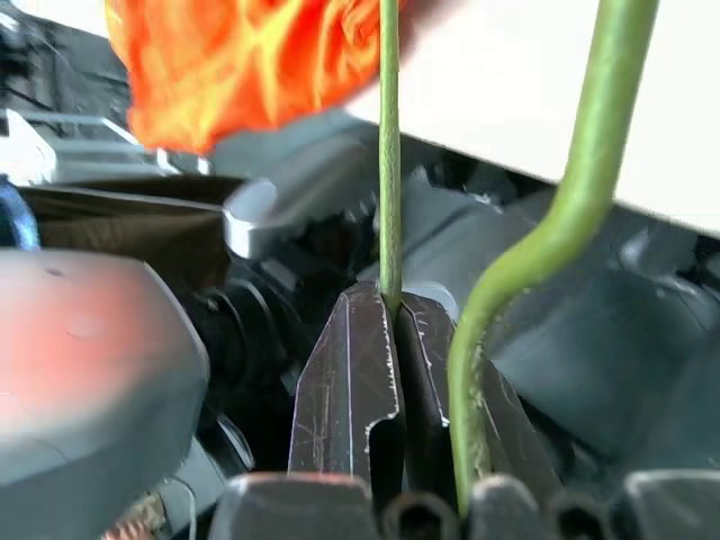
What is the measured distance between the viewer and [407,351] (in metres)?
0.070

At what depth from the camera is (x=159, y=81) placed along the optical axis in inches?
12.47

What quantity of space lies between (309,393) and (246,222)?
1.218 ft

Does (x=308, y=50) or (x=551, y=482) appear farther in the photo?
(x=308, y=50)

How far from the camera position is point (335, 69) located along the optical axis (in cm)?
19.8

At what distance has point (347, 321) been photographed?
7.2cm

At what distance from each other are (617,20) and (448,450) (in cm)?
5.1

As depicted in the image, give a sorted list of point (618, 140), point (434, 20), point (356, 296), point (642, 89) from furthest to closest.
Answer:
1. point (434, 20)
2. point (642, 89)
3. point (356, 296)
4. point (618, 140)

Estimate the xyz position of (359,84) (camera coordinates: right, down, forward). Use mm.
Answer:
(3, -81, 199)

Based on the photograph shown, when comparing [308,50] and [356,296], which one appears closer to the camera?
[356,296]

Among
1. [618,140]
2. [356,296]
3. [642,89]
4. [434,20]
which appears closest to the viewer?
[618,140]

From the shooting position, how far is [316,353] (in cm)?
7.2

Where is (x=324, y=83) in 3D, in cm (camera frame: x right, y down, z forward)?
(-1.3, -8.4, 20.5)

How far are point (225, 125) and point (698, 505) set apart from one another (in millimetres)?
265

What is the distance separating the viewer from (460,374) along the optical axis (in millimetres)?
56

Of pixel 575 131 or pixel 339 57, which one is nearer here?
pixel 575 131

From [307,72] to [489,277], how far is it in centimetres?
18.4

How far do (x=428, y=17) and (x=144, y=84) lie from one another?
0.247 m

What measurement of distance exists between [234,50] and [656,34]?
20.2 cm

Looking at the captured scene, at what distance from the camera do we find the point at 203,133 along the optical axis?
10.88 inches

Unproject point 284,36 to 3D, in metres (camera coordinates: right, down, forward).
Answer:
(-0.032, -0.107, 0.206)

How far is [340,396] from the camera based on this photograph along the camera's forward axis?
2.35 inches

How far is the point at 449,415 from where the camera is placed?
0.056 metres
